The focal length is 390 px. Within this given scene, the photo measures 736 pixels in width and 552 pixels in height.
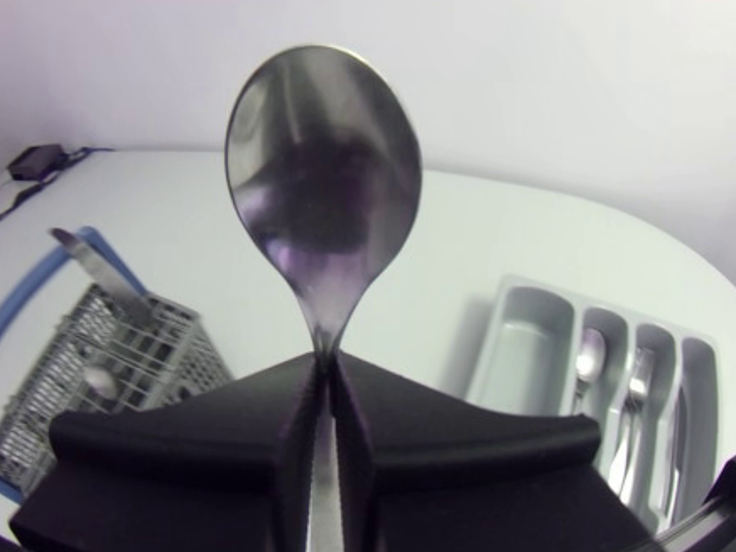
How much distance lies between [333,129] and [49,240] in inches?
30.81

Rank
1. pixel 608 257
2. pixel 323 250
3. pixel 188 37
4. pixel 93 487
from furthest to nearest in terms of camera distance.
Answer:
pixel 188 37 → pixel 608 257 → pixel 323 250 → pixel 93 487

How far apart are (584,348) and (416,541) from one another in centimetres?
38.1

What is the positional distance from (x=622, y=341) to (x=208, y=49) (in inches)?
29.56

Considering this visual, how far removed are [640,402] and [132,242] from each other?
2.402 ft

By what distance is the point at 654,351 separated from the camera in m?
0.330

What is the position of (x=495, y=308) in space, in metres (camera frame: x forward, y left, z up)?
(0.354, -0.122, -0.031)

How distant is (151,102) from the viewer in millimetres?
667

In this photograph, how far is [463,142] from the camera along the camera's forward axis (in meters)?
0.582

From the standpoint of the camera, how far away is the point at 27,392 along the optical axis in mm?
229

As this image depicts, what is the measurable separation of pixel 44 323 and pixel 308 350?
424mm

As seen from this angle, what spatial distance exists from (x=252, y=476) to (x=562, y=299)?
0.378 metres

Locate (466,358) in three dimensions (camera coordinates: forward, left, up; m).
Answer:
(0.383, -0.103, -0.086)

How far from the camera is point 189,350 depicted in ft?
0.890

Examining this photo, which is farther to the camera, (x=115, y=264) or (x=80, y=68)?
(x=80, y=68)

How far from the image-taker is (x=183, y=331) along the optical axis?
27.4 cm

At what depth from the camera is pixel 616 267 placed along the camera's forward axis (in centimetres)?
45.0

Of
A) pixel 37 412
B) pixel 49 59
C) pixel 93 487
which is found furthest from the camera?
pixel 49 59

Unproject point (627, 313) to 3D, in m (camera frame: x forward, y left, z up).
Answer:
(0.333, -0.271, -0.041)

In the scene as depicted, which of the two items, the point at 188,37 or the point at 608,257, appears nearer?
the point at 608,257

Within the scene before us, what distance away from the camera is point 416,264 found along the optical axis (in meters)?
0.474

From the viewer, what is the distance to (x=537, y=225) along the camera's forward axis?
1.684 ft

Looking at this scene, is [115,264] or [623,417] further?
[623,417]
